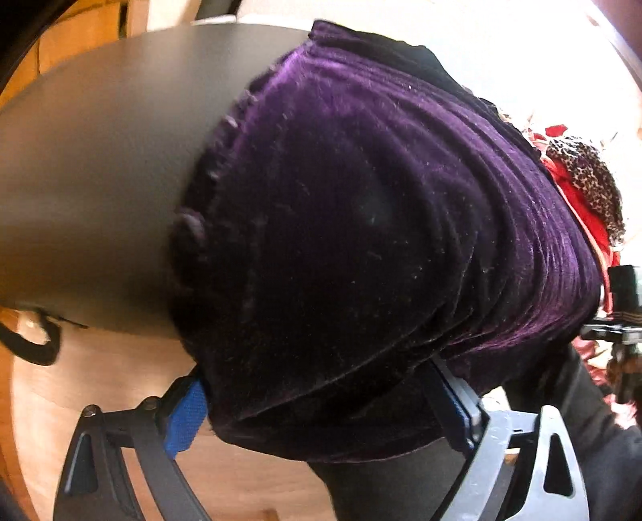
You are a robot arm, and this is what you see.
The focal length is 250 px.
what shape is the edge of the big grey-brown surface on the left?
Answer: it's smoothly curved and rounded.
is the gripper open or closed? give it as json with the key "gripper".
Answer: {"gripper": "open"}
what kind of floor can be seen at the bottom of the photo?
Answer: light wood-look floor
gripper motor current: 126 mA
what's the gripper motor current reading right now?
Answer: 126 mA
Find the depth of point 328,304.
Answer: Roughly 0.073 m.
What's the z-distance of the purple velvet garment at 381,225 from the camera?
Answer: Roughly 0.070 m.
